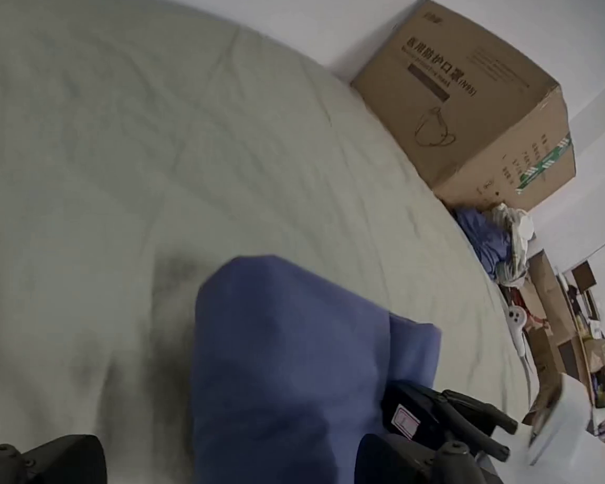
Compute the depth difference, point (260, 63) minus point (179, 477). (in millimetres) Point (260, 63) is 446 millimeters farther back.
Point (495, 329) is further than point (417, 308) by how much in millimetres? The gap is 223 millimeters.
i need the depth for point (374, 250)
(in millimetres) The depth is 334 millimeters.
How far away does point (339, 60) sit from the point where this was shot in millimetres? Somewhere near 1028 millimeters.
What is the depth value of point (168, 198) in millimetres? 192 millimeters from the camera.
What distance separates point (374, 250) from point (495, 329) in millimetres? Approximately 438 millimeters.
